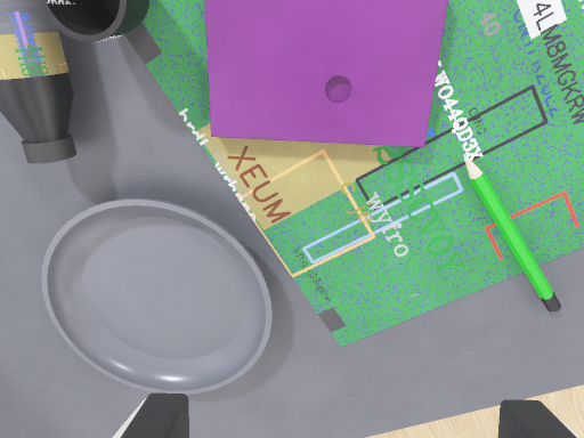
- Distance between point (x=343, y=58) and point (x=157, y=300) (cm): 23.6
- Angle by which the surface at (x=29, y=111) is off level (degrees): 30
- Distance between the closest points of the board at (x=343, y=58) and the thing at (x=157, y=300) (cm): 5.2
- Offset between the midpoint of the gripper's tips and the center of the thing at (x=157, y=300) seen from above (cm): 17.4
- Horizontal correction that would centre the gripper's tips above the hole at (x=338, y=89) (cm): 5.1
